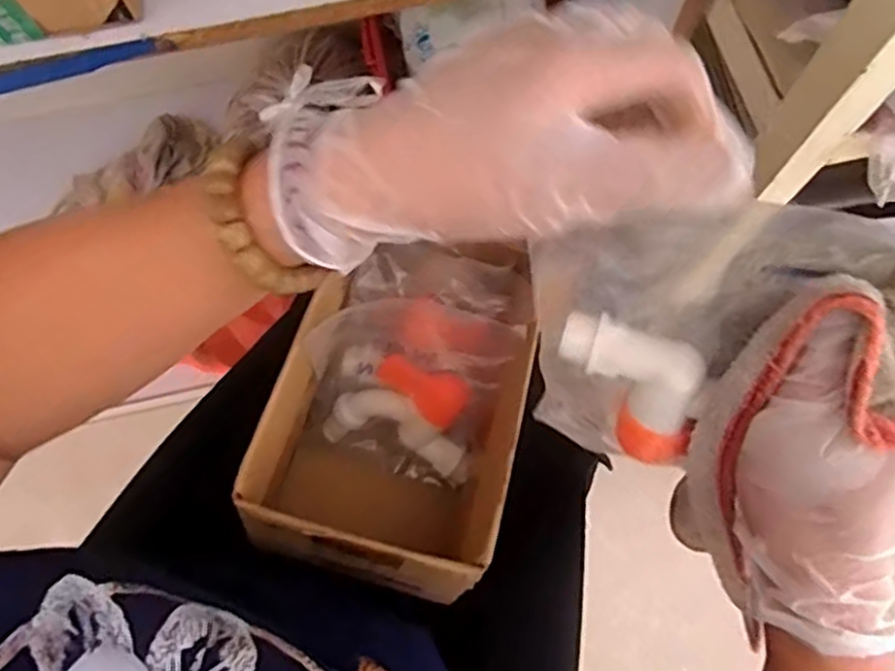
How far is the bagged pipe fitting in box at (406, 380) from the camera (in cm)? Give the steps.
Edges: (501, 248), (408, 477)
True size ≈ 15.2 cm
Size in the image = √((501 − 408)² + (477 − 248)²) = 247 px
Focal length ≈ 710 px
Depth = focal length × true size ÷ size in the image = 710 × 15.2 ÷ 247 = 43.7 cm
